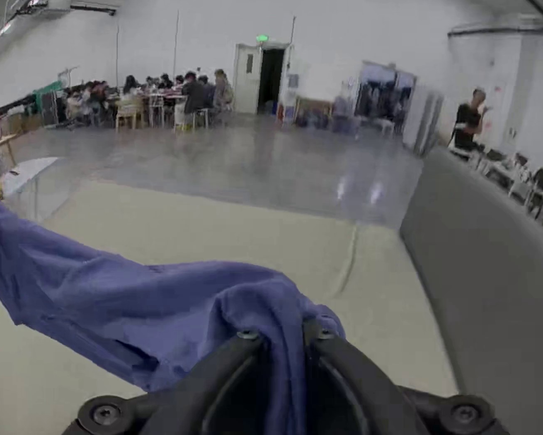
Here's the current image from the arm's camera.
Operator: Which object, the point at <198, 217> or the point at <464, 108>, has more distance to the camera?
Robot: the point at <464, 108>
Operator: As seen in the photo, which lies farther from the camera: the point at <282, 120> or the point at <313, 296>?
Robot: the point at <282, 120>
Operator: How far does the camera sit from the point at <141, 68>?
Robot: 19.2 feet
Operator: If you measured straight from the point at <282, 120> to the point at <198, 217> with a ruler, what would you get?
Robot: 19.0 feet
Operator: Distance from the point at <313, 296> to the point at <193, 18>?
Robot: 25.3 feet
